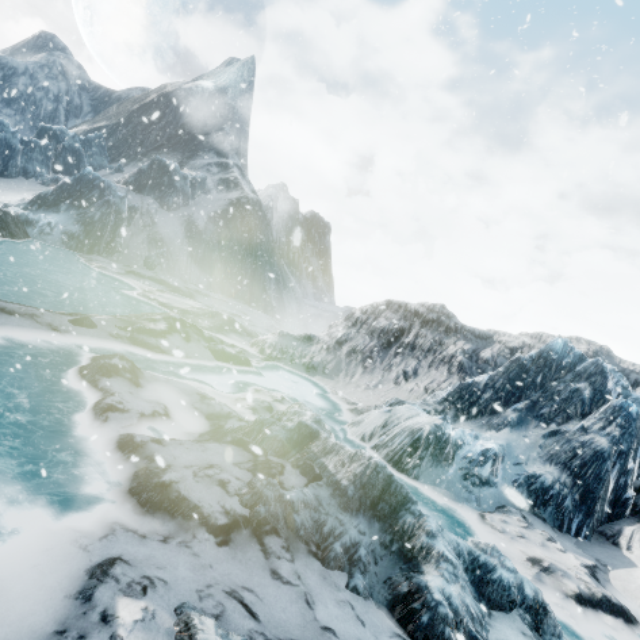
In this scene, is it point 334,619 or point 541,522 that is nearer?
point 334,619

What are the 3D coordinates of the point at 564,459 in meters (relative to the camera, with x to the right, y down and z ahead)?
(6.79, 3.83, 13.17)

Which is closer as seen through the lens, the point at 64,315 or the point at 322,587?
the point at 322,587

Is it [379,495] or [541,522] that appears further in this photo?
[541,522]

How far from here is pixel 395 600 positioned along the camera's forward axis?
5578mm

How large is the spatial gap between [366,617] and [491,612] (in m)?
2.09

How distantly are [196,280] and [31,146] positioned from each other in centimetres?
2242

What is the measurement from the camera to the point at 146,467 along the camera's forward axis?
19.5ft

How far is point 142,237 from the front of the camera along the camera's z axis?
113 ft

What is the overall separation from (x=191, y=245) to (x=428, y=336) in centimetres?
2435

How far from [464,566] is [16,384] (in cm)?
776

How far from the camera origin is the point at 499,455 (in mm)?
12332

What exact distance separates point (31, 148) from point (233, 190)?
791 inches

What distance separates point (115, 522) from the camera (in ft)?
15.8

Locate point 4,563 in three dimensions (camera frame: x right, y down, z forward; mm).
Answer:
(-2817, 2154, 3846)

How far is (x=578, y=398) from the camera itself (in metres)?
15.4

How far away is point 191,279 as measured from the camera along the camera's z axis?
35062 millimetres

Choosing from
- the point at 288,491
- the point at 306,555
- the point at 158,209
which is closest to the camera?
the point at 306,555

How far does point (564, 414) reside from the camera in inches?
592

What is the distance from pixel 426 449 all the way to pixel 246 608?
7.75 m

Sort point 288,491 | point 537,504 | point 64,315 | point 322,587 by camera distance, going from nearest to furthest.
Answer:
point 322,587 < point 288,491 < point 64,315 < point 537,504

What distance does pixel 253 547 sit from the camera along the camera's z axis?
5.27 m

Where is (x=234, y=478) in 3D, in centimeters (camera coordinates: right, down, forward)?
(-120, 216, 613)
